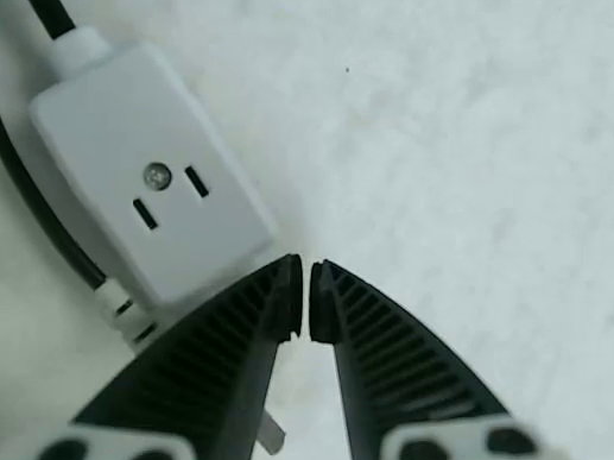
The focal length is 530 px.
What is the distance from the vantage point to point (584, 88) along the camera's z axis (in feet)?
0.458

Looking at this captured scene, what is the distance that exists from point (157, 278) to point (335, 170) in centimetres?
5.0

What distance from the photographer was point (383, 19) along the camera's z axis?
132 mm

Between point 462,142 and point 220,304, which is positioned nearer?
point 220,304

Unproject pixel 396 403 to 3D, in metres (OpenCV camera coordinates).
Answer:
(0.014, 0.027, 0.086)

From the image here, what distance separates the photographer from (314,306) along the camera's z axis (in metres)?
0.122

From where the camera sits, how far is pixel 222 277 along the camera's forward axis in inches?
4.70

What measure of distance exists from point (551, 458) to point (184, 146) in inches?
3.44

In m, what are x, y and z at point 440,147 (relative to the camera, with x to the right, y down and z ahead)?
(0.034, -0.021, 0.136)

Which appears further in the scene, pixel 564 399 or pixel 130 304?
pixel 564 399

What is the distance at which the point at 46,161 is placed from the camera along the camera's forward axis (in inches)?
4.95

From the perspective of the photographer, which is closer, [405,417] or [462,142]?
[405,417]

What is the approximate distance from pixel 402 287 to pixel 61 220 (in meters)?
0.084

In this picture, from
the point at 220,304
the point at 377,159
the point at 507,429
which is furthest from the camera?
the point at 377,159

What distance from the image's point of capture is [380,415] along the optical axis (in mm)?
83

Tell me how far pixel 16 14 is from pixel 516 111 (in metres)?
0.122

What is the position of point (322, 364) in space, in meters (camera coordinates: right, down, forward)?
(0.004, 0.034, 0.138)

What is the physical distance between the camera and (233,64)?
5.05 inches

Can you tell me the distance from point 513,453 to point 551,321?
8.2cm

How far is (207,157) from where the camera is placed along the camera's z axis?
0.116 metres

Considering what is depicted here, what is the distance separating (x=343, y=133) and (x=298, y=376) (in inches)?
2.45

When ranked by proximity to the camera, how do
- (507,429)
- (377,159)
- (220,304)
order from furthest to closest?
1. (377,159)
2. (220,304)
3. (507,429)

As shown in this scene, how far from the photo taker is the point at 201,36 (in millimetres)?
127
